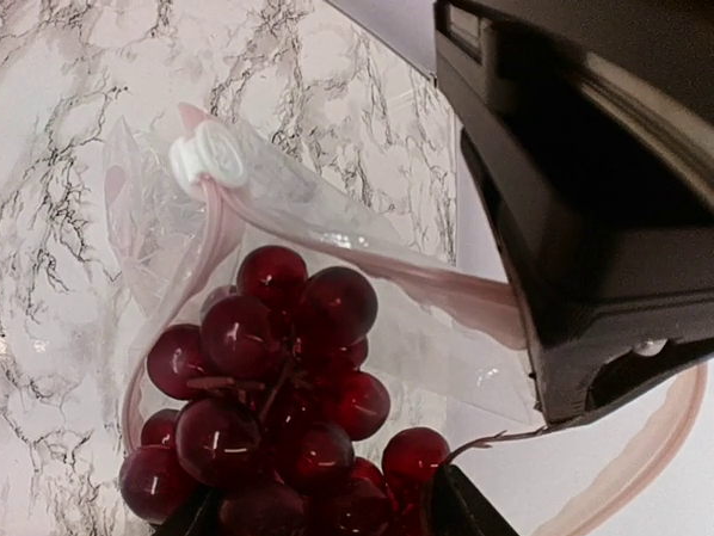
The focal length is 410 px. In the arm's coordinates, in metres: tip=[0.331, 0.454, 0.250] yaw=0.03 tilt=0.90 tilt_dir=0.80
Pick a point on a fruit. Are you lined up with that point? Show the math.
Fruit: pixel (219, 438)
Going straight down, the gripper lands at: (326, 491)
Offset right in the image ≈ -0.026 m
Offset up in the image ≈ 0.018 m
Image right, in the arm's axes = (cos(yaw), sin(yaw)) = (cos(0.03), sin(0.03)) = (1.000, 0.030)
Image up, in the arm's axes = (-sin(yaw), cos(yaw)) = (-0.030, 1.000)
Move = offset right * image right + offset up * image up = -0.026 * (1.000, 0.030) + 0.018 * (-0.030, 1.000) = (-0.027, 0.017) m
Target = tip + move = (0.331, 0.454) + (-0.027, 0.017) = (0.304, 0.471) m
Length of the move = sqrt((-0.027)^2 + 0.017^2) = 0.032 m
Lined up (within 0.02 m)? 0.032 >= 0.02, so no
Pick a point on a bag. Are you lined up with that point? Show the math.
Bag: pixel (190, 211)
Going straight down, the gripper lands at: (326, 491)
Offset right in the image ≈ 0.063 m, ignoring height (the point only appears left of the landing spot because of the viewpoint)
Offset up in the image ≈ 0.138 m
Image right, in the arm's axes = (cos(yaw), sin(yaw)) = (cos(0.03), sin(0.03)) = (1.000, 0.030)
Image up, in the arm's axes = (-sin(yaw), cos(yaw)) = (-0.030, 1.000)
Move = offset right * image right + offset up * image up = 0.063 * (1.000, 0.030) + 0.138 * (-0.030, 1.000) = (0.059, 0.140) m
Target = tip + move = (0.331, 0.454) + (0.059, 0.140) = (0.390, 0.594) m
Length of the move = sqrt(0.059^2 + 0.140^2) = 0.152 m
Lined up (within 0.02 m)? 0.152 >= 0.02, so no
